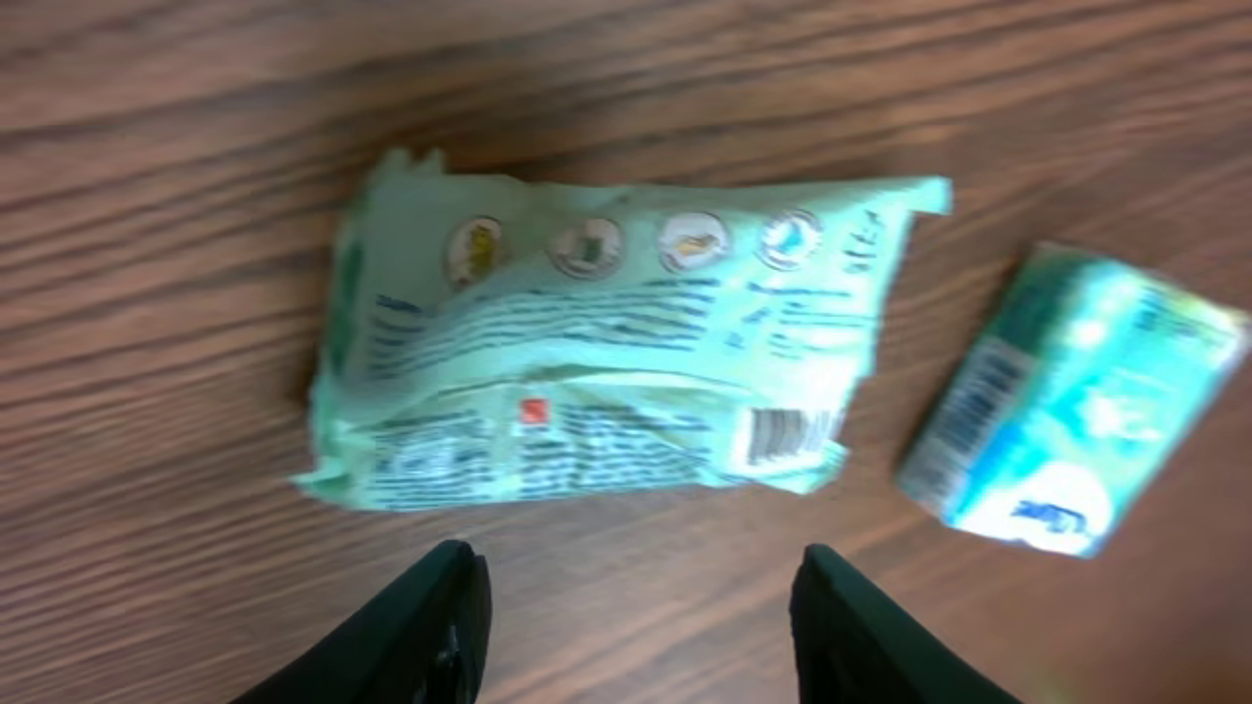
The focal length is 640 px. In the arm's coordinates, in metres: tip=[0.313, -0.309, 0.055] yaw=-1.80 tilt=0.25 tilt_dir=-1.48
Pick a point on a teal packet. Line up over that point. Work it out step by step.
Teal packet: at (1106, 354)
Where the gripper would land: (582, 459)
Error right in the image ≈ 0.124 m
Error up in the image ≈ 0.014 m
Image right, in the arm's axes = (cos(yaw), sin(yaw)) = (cos(-1.80), sin(-1.80)) = (-0.227, -0.974)
Image up, in the arm's axes = (-sin(yaw), cos(yaw)) = (0.974, -0.227)
Move = error right × image right + error up × image up = 0.124 × (-0.227, -0.974) + 0.014 × (0.974, -0.227) = (-0.015, -0.124) m
New position = tip + move = (0.313, -0.309) + (-0.015, -0.124) = (0.298, -0.433) m
Length of the move = √((-0.015)² + (-0.124)²) = 0.125 m
Lined up to begin with (within 0.02 m)? 0.125 ≥ 0.02, so no
